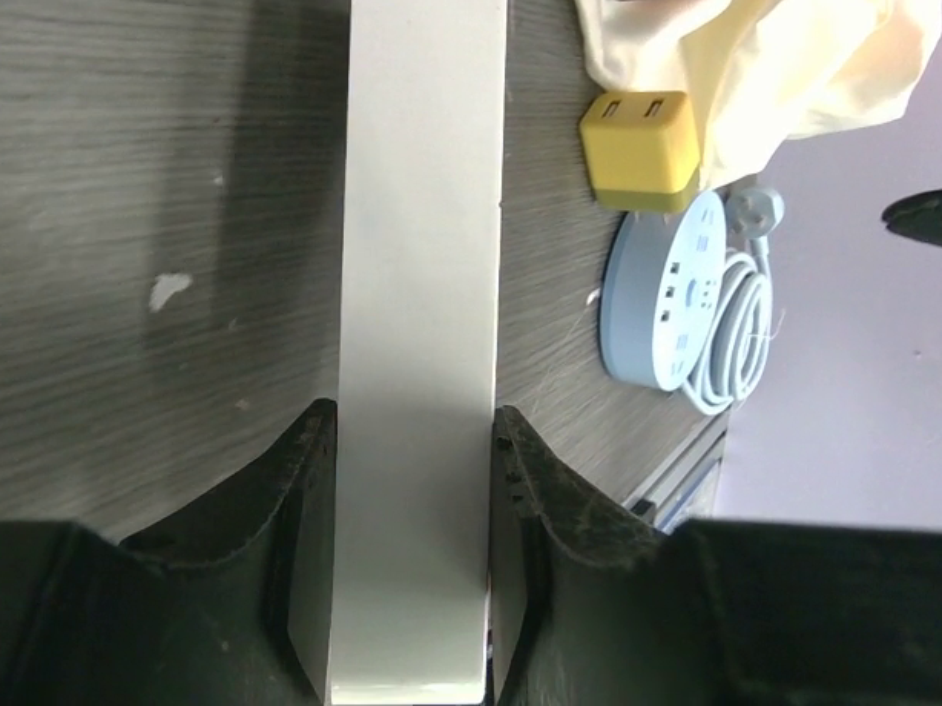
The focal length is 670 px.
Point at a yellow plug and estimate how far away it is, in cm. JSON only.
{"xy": [637, 123], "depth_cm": 25.8}
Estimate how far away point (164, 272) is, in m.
0.14
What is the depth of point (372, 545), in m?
0.13
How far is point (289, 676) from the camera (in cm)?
9.0
